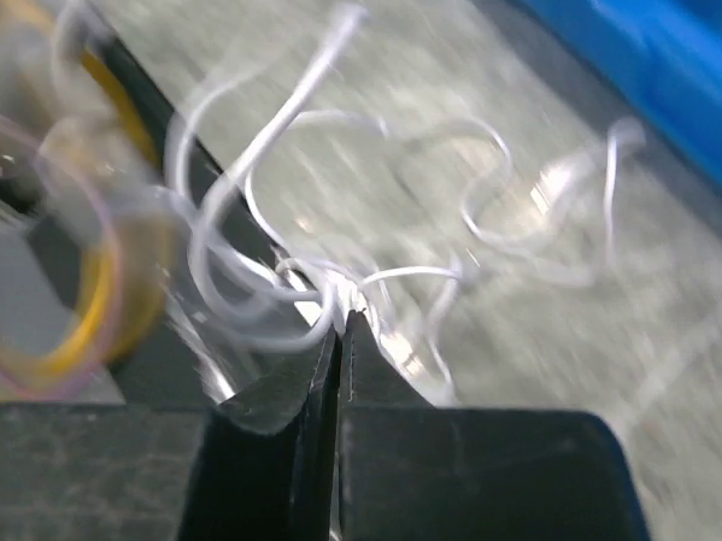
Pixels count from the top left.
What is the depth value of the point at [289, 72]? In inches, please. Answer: Somewhere near 10.1 in.
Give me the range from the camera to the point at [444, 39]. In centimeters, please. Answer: About 23.0 cm.
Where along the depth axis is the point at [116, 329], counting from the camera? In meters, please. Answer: Roughly 0.259 m.
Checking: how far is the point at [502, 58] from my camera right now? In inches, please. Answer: Looks like 8.6 in.
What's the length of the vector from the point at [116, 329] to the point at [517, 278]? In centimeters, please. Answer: Around 21.1 cm.
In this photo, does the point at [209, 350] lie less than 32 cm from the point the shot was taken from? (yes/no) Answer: yes
